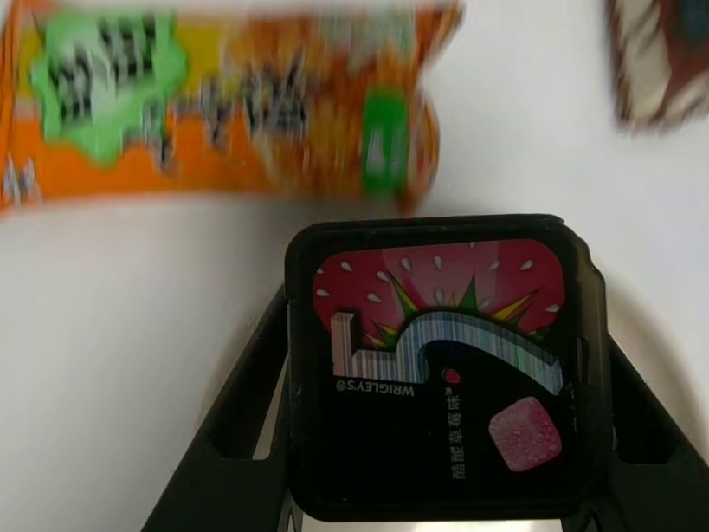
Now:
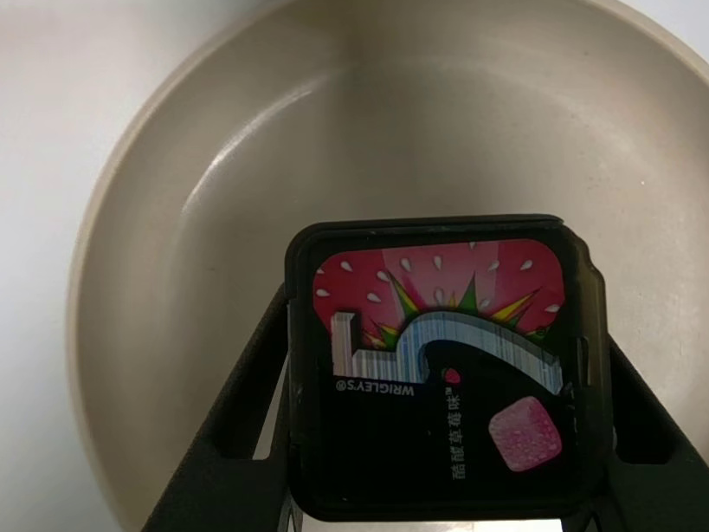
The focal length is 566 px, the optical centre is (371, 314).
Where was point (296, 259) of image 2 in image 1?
on the gripper
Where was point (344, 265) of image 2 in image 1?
moved
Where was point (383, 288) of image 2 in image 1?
moved
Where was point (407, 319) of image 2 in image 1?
moved
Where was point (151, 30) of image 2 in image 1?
[252, 232]
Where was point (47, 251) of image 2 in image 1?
[156, 383]
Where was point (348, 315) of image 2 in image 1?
moved
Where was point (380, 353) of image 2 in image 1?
moved
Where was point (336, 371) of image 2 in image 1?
moved
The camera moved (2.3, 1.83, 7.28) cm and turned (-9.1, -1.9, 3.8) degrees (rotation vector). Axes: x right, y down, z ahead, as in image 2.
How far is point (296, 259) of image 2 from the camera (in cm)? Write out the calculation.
Same point in image 1: it moves with the camera, so can't triangulate
Depth by eye ≈ 10.0 cm
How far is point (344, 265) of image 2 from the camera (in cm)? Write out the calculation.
Same point in image 1: it moved, so can't triangulate
Depth by eye ≈ 9.8 cm
